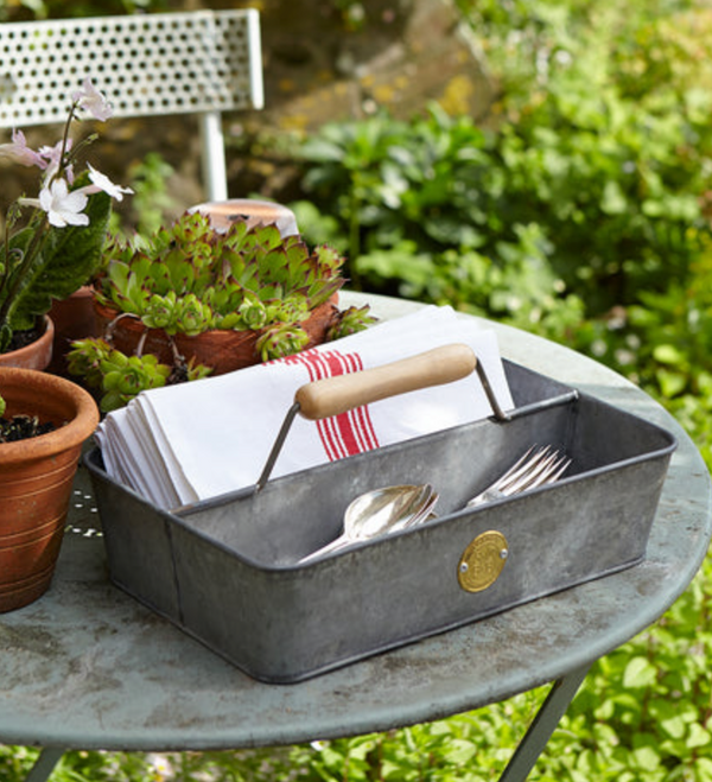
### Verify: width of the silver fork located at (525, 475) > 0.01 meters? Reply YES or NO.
YES

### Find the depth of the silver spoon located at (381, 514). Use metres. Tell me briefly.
Somewhere near 1.20 meters.

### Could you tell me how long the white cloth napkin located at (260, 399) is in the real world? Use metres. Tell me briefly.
0.29 meters, roughly.

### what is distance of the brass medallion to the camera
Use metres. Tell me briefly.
Maybe 1.12 meters.

